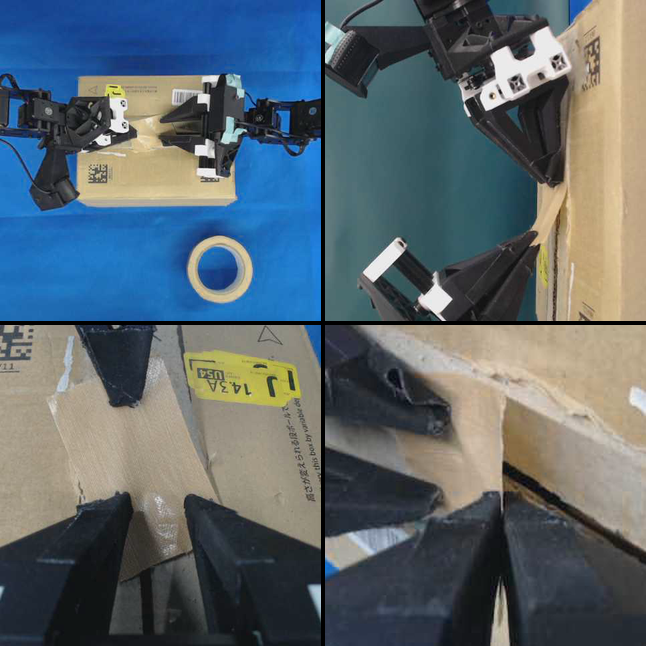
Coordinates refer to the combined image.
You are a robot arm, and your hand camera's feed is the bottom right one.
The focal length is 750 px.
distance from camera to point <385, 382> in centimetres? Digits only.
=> 16.8
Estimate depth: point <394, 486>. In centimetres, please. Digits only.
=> 17.9
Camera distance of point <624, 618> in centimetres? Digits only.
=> 7.3
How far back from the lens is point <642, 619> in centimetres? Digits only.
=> 7.3
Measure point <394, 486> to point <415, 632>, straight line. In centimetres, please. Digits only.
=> 11.0
